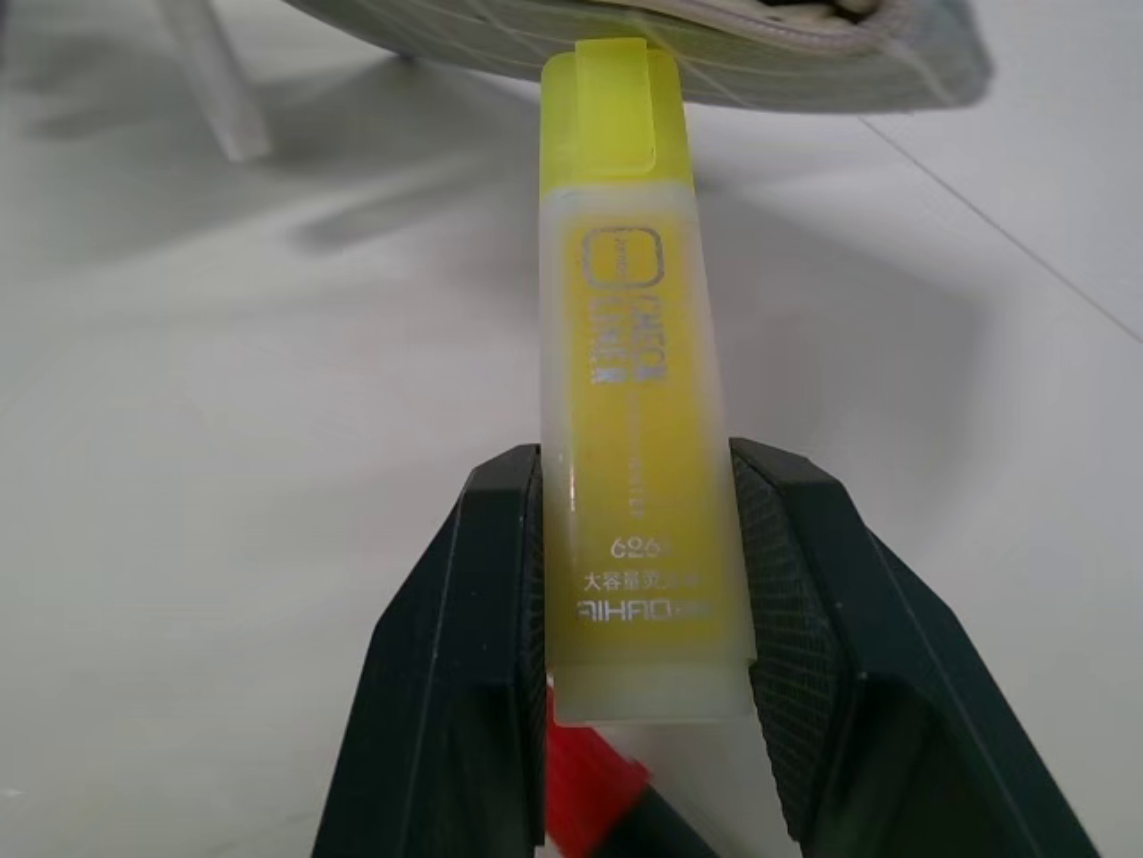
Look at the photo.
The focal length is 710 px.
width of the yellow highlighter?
23 millimetres

